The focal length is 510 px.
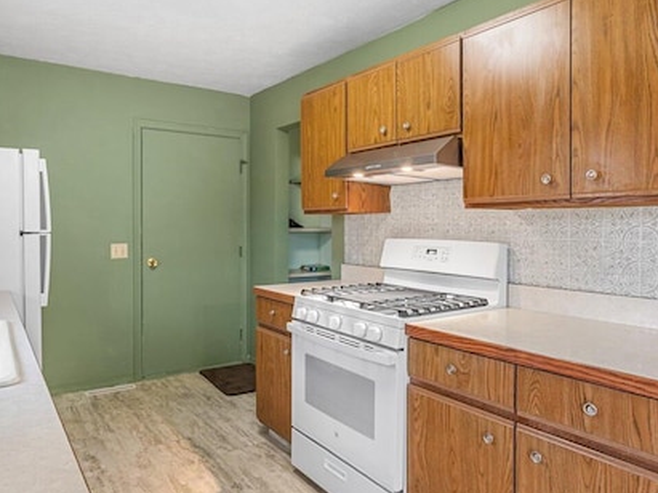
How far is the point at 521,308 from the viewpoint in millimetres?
2321

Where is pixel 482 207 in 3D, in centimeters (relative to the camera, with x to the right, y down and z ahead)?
(65, -17, 216)

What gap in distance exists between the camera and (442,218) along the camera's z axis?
8.93ft

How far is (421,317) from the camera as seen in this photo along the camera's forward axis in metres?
2.04

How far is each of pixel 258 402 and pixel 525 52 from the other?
2.36 meters

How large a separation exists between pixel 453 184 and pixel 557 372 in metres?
1.36

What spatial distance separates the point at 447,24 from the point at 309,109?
934 mm

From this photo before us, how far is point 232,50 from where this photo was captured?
10.8ft

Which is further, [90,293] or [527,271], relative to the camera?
[90,293]

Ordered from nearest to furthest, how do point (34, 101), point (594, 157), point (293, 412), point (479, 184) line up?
point (594, 157) < point (479, 184) < point (293, 412) < point (34, 101)

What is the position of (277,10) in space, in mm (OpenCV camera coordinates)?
(-275, -1263, 2671)

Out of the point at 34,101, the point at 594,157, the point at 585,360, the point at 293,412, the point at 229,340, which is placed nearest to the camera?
the point at 585,360

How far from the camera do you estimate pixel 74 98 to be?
3636 mm

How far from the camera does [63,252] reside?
3649mm

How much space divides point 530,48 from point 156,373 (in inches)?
139

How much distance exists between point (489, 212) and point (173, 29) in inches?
81.2

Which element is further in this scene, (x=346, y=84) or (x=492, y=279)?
(x=346, y=84)

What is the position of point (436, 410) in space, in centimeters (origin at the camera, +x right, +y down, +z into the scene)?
(39, 60, 189)

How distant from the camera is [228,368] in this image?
170 inches

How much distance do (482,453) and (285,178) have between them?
2.83 meters

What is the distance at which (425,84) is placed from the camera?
235 centimetres

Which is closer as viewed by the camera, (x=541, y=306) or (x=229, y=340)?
(x=541, y=306)

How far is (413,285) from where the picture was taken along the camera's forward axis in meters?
2.76
